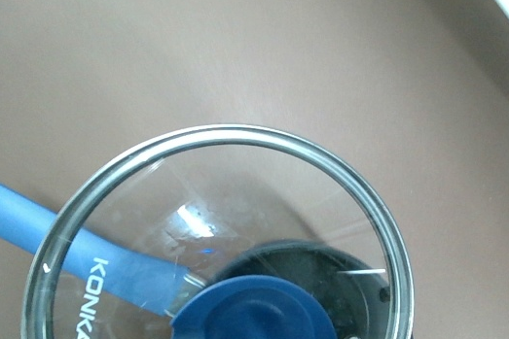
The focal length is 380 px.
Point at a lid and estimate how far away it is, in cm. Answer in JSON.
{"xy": [272, 218], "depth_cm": 34.0}
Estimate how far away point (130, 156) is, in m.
0.16
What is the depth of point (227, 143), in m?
0.17
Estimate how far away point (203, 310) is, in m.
0.12
